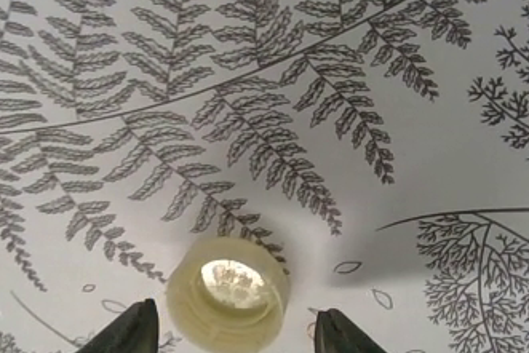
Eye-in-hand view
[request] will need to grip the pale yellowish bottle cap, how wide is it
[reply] 3.1 centimetres
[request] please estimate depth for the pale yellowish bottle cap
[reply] 16.3 centimetres
